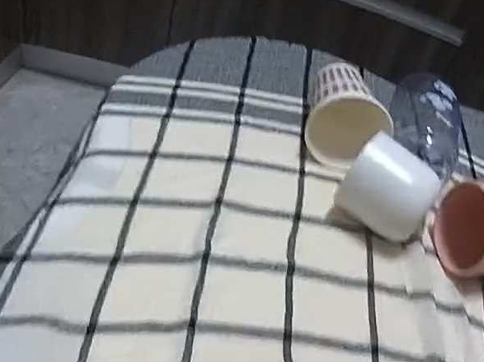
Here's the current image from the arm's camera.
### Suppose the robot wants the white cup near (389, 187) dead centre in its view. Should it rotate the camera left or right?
right

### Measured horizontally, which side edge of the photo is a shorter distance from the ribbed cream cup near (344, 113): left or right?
right

